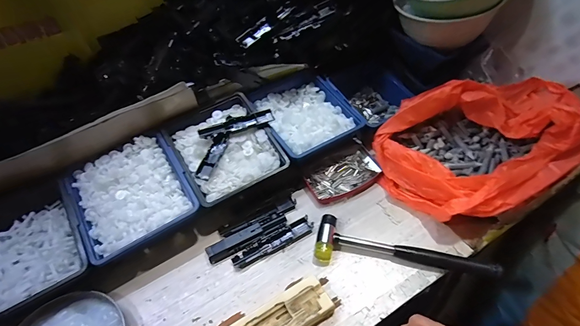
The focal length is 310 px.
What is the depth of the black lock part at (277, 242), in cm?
43.3
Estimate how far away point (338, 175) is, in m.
0.496
